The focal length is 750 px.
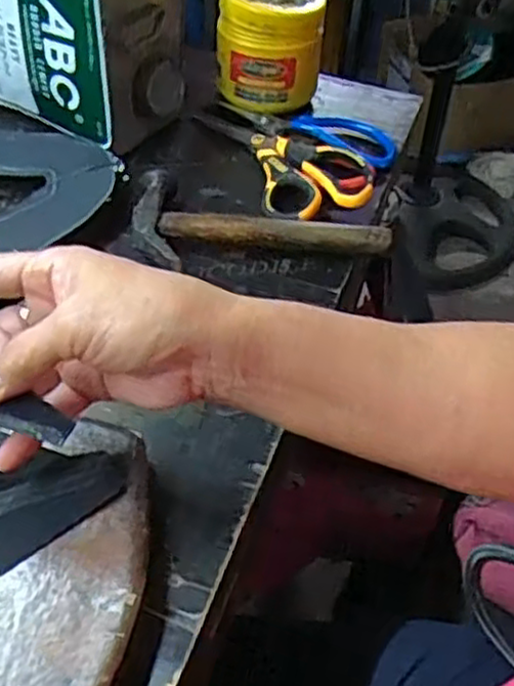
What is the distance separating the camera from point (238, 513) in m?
0.398

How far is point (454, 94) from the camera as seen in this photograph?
1.728 m

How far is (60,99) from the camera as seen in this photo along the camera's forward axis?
610 millimetres

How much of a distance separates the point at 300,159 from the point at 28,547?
1.223 feet

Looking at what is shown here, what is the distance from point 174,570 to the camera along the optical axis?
37.3 centimetres

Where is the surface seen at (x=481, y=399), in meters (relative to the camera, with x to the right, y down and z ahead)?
(0.102, 0.025, 0.342)

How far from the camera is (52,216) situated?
21.06 inches

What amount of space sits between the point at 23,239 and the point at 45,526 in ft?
0.761

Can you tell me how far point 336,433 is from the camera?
351 mm

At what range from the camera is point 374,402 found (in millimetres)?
343

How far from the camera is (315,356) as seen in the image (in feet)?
1.092

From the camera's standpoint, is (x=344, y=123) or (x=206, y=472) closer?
(x=206, y=472)

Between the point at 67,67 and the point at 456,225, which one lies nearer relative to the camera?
the point at 67,67

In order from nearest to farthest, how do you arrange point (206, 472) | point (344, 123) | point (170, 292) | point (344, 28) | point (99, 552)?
point (170, 292) < point (99, 552) < point (206, 472) < point (344, 123) < point (344, 28)

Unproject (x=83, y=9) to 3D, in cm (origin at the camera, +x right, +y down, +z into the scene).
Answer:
(-12.9, -24.7, 54.1)

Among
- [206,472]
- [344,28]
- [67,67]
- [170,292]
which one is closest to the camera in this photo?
[170,292]

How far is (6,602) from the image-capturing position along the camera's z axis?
0.344m

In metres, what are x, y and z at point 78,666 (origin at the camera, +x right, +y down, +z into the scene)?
(-0.074, 0.133, 0.326)

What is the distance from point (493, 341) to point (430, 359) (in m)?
0.035

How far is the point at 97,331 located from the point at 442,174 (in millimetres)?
1619

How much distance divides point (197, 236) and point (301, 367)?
0.746 feet

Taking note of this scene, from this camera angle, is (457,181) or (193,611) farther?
(457,181)

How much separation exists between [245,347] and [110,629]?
0.135 meters
